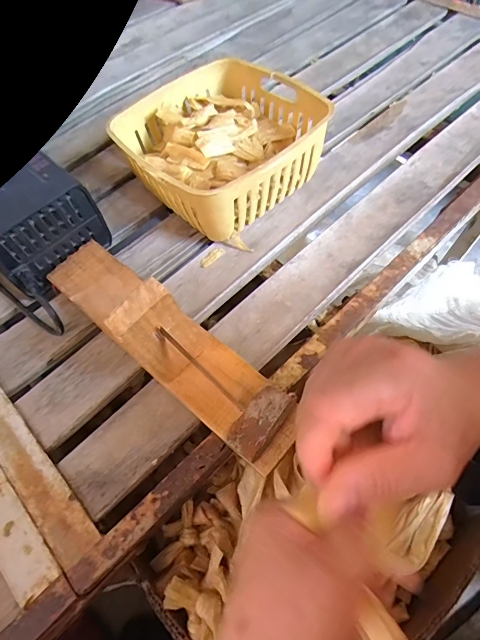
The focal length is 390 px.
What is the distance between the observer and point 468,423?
18.2 cm

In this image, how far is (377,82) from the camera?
1.718 ft

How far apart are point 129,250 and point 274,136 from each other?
200mm

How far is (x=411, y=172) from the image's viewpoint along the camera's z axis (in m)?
0.447

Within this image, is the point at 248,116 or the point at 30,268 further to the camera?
the point at 248,116

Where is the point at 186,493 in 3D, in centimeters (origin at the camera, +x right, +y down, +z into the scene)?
(-4.2, 13.6, 30.7)

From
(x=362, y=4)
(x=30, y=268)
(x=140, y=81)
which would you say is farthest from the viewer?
(x=362, y=4)

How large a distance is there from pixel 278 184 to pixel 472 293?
0.345m

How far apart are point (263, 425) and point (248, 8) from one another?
2.245 feet

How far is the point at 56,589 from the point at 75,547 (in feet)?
0.088

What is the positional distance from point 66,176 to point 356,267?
0.289 metres

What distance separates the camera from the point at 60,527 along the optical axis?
298 mm

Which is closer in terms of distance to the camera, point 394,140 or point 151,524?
point 151,524

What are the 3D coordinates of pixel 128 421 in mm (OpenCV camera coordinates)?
(-96, 88, 337)

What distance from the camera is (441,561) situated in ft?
1.273

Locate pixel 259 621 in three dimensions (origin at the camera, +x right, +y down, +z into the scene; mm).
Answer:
(8, 128, 165)

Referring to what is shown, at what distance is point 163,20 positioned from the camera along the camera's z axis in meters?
0.642

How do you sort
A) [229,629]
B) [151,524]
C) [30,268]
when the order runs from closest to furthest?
1. [229,629]
2. [151,524]
3. [30,268]

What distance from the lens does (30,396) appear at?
351 mm

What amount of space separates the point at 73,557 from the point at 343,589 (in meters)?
0.217

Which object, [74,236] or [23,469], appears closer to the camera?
[23,469]

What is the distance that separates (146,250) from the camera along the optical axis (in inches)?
16.30

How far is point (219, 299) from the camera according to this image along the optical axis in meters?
0.384
